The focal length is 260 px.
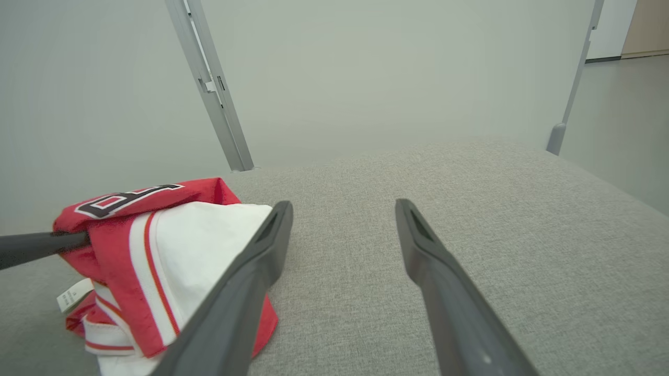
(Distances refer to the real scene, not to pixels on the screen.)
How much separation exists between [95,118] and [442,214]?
0.898 metres

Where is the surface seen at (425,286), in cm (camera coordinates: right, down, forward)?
(2.8, 3.0, 7.7)

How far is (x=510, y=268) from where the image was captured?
215 millimetres

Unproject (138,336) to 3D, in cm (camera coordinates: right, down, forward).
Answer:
(-13.6, 10.5, 17.5)

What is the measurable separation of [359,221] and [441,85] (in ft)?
1.930

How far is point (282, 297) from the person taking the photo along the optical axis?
21.9 centimetres

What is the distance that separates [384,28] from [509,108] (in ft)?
1.456

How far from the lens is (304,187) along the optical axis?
372 mm

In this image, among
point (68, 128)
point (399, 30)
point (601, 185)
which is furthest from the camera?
point (68, 128)

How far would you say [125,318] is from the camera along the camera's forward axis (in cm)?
18.0

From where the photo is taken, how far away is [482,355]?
0.054m

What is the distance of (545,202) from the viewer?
28.2 cm

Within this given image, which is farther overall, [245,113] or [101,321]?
[245,113]

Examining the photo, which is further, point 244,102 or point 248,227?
point 244,102

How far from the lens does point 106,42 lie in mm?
595

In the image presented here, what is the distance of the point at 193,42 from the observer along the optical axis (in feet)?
2.019

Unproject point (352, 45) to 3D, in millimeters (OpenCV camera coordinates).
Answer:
(51, -356, 638)

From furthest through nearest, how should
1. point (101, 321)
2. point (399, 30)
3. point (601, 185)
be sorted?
point (399, 30) > point (601, 185) > point (101, 321)

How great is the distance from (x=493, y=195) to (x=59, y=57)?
97.9cm

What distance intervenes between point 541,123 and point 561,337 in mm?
841

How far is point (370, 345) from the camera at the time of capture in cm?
18.0

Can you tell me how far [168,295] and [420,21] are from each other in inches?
29.00
